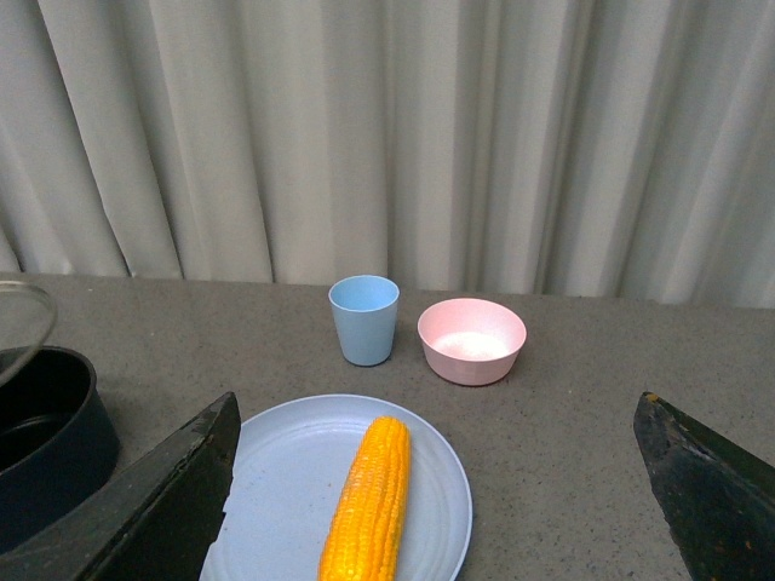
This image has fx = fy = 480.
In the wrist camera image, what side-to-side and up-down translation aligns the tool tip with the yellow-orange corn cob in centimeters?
2.2 cm left, 22.5 cm down
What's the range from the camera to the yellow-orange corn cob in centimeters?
Around 32.3 cm
